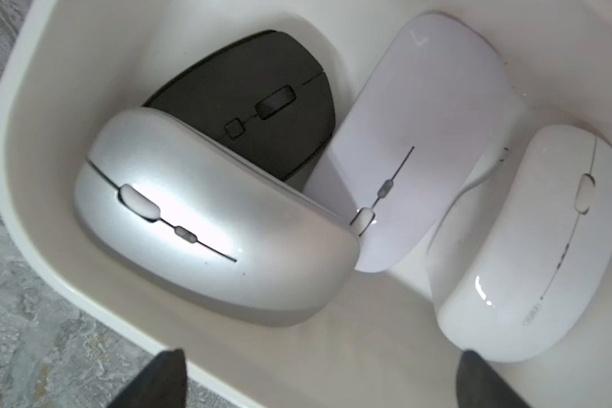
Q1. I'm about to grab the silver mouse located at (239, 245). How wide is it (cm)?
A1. Probably around 5.1 centimeters.

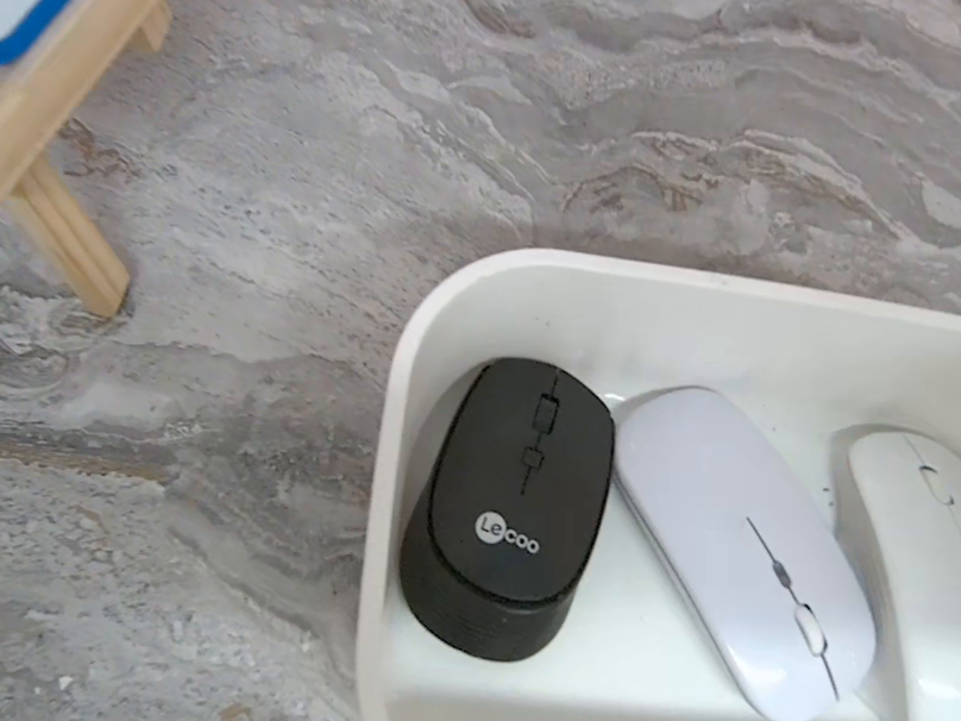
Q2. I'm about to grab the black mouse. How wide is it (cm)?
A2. Probably around 5.4 centimeters.

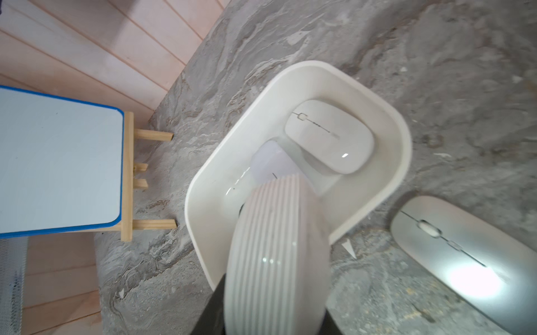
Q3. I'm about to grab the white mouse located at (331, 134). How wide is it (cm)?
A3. Probably around 5.6 centimeters.

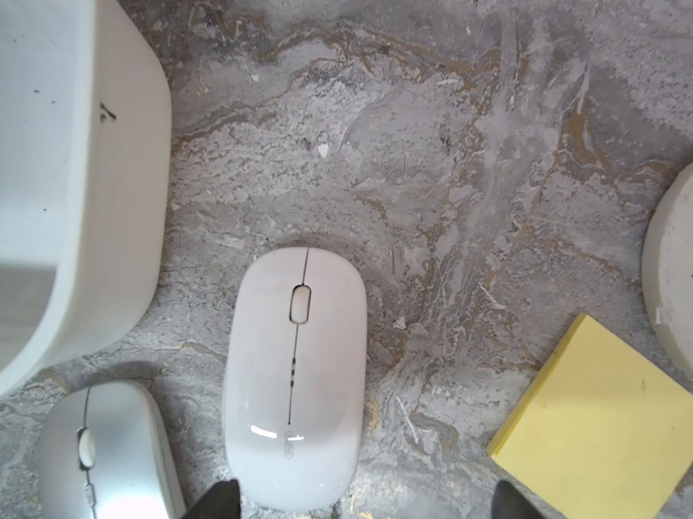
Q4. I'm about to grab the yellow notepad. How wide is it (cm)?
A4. Probably around 7.9 centimeters.

